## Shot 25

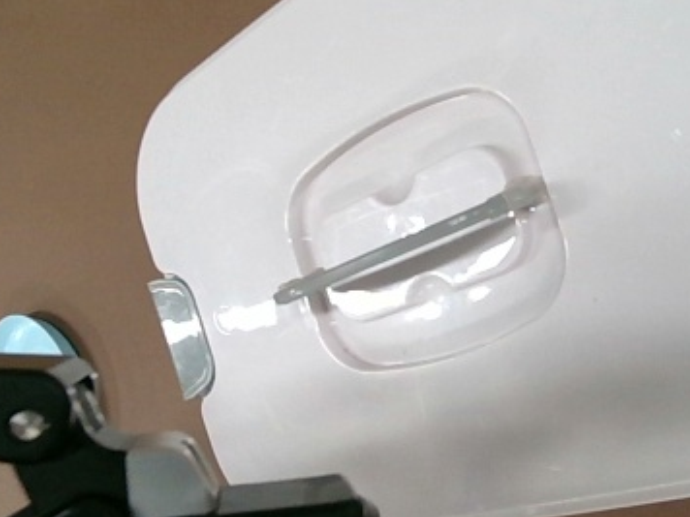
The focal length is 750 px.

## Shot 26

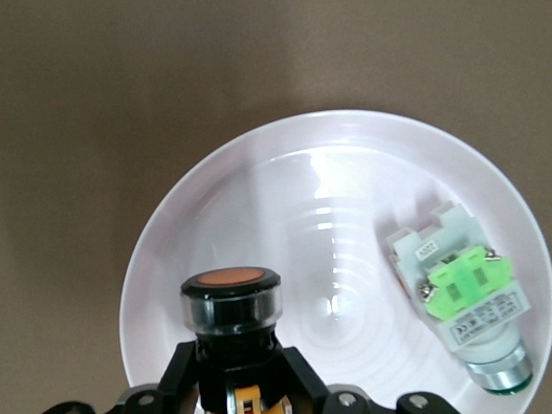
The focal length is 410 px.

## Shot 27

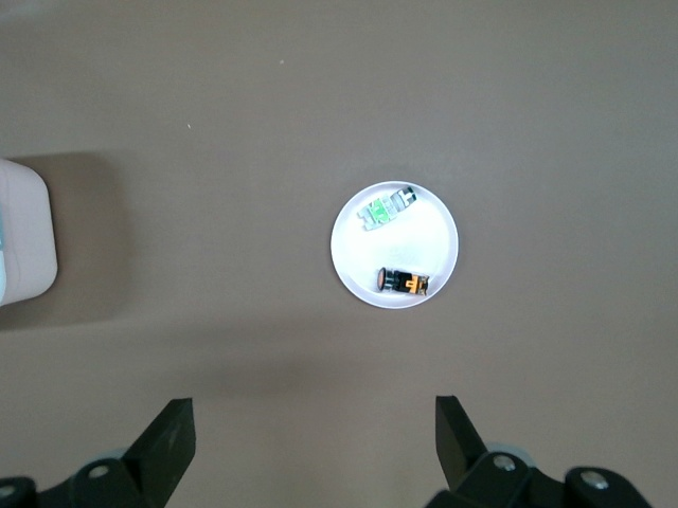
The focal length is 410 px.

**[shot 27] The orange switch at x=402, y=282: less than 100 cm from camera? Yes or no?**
Yes

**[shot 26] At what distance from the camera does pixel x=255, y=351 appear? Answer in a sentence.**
Pixel x=255, y=351 lies at roughly 13.3 cm from the camera.

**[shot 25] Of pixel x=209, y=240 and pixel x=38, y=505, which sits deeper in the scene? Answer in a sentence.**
Comparing how far pixel x=209, y=240 and pixel x=38, y=505 are from the camera, the farther is pixel x=209, y=240.

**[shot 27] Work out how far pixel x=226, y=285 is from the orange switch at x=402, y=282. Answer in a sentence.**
The direct distance between pixel x=226, y=285 and the orange switch at x=402, y=282 works out to 26.2 cm.

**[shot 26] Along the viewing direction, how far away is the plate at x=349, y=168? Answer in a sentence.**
The depth of the plate at x=349, y=168 is 17.3 cm.

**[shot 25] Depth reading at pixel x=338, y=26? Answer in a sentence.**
The camera is separated from pixel x=338, y=26 by 31.5 cm.

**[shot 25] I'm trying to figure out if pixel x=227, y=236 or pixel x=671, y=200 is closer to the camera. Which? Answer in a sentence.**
Between pixel x=671, y=200 and pixel x=227, y=236, the nearer to the camera turns out to be pixel x=671, y=200.

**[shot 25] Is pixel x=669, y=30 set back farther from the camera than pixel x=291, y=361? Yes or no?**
No

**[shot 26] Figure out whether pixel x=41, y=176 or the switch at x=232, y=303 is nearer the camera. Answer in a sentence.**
Between pixel x=41, y=176 and the switch at x=232, y=303, the nearer to the camera turns out to be the switch at x=232, y=303.

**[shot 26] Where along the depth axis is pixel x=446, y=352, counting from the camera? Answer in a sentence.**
The depth of pixel x=446, y=352 is 19.0 cm.

